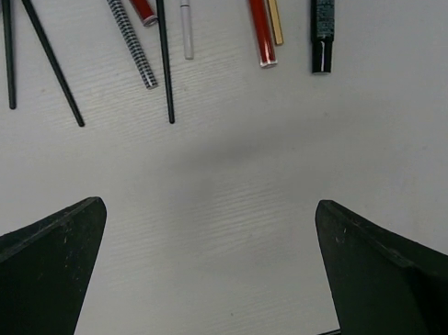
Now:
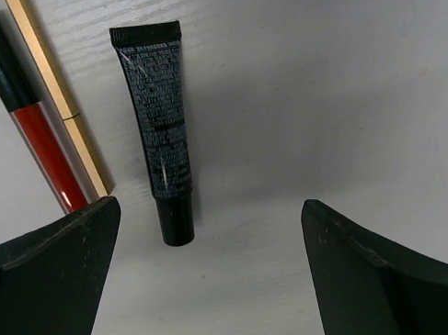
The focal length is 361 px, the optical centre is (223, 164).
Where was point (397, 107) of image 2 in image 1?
[441, 9]
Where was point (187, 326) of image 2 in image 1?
[310, 157]
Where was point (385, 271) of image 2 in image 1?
on the gripper
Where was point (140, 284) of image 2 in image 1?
[285, 118]
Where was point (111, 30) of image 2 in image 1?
out of view
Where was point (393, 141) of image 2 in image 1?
[439, 29]
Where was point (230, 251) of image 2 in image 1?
[345, 95]
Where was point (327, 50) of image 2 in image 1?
out of view
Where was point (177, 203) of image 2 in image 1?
[328, 42]
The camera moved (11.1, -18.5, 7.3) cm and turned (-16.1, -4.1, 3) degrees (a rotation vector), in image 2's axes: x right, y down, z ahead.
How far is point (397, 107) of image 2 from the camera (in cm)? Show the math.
Match in image 1: (441, 9)
Lens distortion: small
Corrected for the turn = (441, 9) rotated by (16.1, 4.1, -3) degrees = (514, -162)
Disparity in y = -162 - 107 = -269 px
Pixels from centre = -162 - 164 = -326 px
Depth = (focal length · move down - pixels from centre · move ahead) / disparity = (361 · (-18.5) - (-326) · 7.3) / (-269) = (-6678.5 - (-2379.8)) / (-269) = -4298.7 / (-269) = 16.0 cm
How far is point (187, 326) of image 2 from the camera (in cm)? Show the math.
Match in image 1: (310, 157)
Lens distortion: small
Corrected for the turn = (310, 157) rotated by (16.1, 4.1, -3) degrees = (340, 45)
Disparity in y = 45 - 326 = -281 px
Pixels from centre = 45 - 164 = -119 px
Depth = (focal length · move down - pixels from centre · move ahead) / disparity = (361 · (-18.5) - (-119) · 7.3) / (-281) = (-6678.5 - (-868.7)) / (-281) = -5809.8 / (-281) = 20.7 cm
